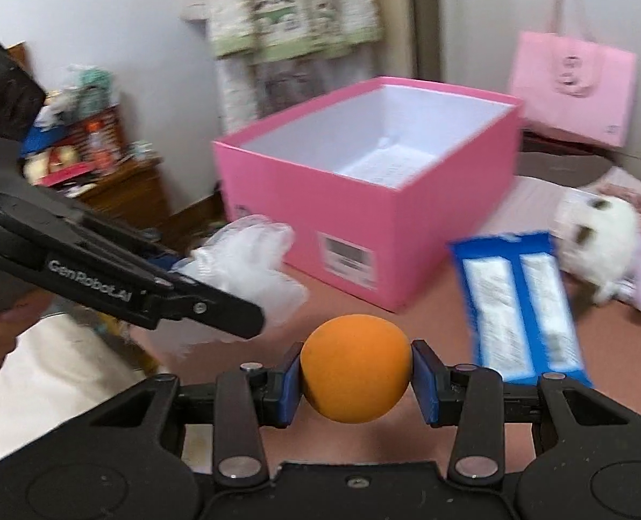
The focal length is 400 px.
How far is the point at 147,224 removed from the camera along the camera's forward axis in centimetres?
124.3

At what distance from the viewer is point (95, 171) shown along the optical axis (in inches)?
43.37

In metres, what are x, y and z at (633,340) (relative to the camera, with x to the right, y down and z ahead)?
(0.242, 0.064, 0.237)

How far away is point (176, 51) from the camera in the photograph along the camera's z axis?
54.73 inches

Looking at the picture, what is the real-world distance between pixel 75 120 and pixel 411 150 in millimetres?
1187

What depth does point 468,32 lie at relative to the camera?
95.2 centimetres

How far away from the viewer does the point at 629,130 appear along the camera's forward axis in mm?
800

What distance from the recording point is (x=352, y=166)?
1.704ft

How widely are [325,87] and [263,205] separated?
3.807ft

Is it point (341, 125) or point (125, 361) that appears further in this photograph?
point (125, 361)

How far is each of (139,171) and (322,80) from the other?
721mm

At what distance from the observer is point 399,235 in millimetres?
264

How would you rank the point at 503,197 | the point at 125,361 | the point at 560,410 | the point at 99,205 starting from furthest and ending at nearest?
the point at 99,205, the point at 125,361, the point at 503,197, the point at 560,410

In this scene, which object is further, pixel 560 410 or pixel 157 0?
pixel 157 0

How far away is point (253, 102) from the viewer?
113.0 centimetres

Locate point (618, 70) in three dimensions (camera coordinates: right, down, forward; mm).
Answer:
(693, -458, 673)

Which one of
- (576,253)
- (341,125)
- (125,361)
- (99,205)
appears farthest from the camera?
(99,205)

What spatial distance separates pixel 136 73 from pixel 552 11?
1430mm

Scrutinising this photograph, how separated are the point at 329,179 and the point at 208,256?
0.114 m

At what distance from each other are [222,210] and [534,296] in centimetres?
172.6

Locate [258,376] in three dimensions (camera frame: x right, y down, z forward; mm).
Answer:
(-17, 31, 103)

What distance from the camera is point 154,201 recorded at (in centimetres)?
123.2
